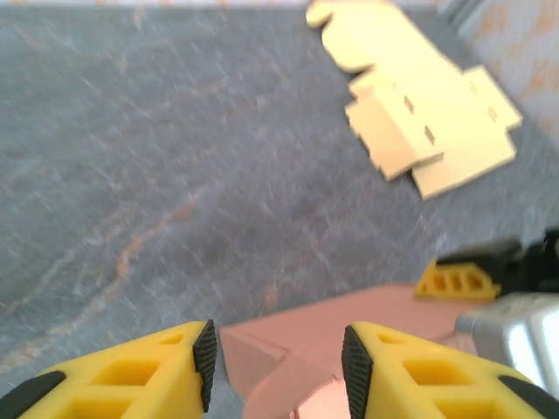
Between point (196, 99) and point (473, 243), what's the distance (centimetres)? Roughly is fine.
34 cm
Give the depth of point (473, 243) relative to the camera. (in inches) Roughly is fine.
15 in
